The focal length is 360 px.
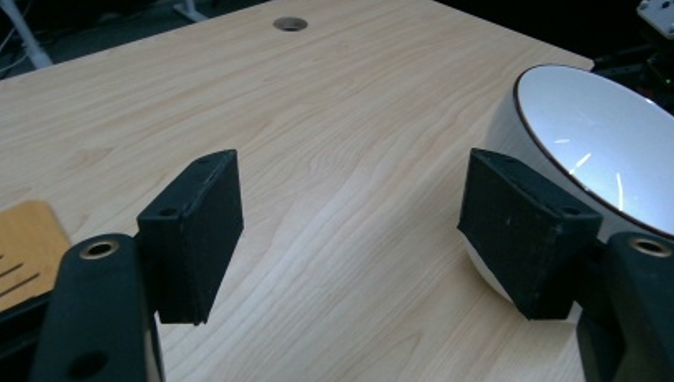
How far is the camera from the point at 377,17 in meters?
0.553

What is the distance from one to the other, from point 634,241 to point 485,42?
52.5cm

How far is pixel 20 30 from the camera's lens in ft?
4.302

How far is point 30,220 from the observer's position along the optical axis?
25.7 cm

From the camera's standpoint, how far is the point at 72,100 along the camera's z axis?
36.1 cm

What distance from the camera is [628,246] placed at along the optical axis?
0.220 ft

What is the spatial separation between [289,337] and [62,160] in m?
0.254

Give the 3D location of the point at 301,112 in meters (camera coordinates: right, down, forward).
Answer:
(-0.037, -0.082, 0.372)

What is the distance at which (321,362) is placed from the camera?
0.685 feet

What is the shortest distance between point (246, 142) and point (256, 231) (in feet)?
0.345

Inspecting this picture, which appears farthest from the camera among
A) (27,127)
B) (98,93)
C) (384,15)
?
(384,15)

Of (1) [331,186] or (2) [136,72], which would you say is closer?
(1) [331,186]

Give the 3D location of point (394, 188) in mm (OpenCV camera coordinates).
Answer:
(49, -2, 307)

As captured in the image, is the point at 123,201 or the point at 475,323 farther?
the point at 123,201

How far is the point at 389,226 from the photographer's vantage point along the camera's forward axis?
0.916 feet

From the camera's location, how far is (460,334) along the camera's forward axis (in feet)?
0.741

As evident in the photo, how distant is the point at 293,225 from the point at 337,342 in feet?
0.307
